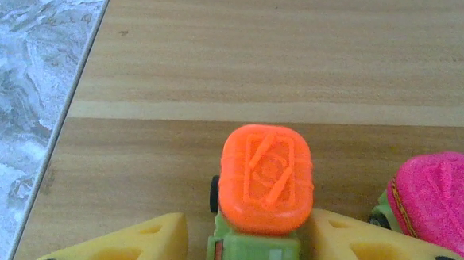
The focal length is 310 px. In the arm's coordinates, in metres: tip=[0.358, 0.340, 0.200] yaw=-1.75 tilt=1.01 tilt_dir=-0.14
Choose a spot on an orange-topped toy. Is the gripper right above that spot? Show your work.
Orange-topped toy: pixel (267, 179)
Spot straight below the gripper: (246, 226)
Error right in the image ~ 0.007 m
Error up in the image ~ 0.007 m
Image right, in the arm's axes = (cos(yaw), sin(yaw)) = (cos(-1.75), sin(-1.75)) = (-0.178, -0.984)
Image up, in the arm's axes = (-sin(yaw), cos(yaw)) = (0.984, -0.178)
Move = error right * image right + error up * image up = 0.007 * (-0.178, -0.984) + 0.007 * (0.984, -0.178) = (0.006, -0.008) m
New position = tip + move = (0.358, 0.340) + (0.006, -0.008) = (0.364, 0.332) m
Distance to move = sqrt(0.006**2 + (-0.008)**2) = 0.010 m
Lined up (within 0.02 m)? 0.010 < 0.02, so yes
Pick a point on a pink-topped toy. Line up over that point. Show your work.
Pink-topped toy: pixel (444, 207)
Spot straight below the gripper: (246, 226)
Error right in the image ~ 0.052 m
Error up in the image ~ 0.000 m
Image right, in the arm's axes = (cos(yaw), sin(yaw)) = (cos(-1.75), sin(-1.75)) = (-0.178, -0.984)
Image up, in the arm's axes = (-sin(yaw), cos(yaw)) = (0.984, -0.178)
Move = error right * image right + error up * image up = 0.052 * (-0.178, -0.984) + 0.000 * (0.984, -0.178) = (-0.009, -0.051) m
New position = tip + move = (0.358, 0.340) + (-0.009, -0.051) = (0.349, 0.289) m
Distance to move = sqrt((-0.009)**2 + (-0.051)**2) = 0.052 m
Lined up before the move (within 0.02 m)? 0.052 >= 0.02, so no
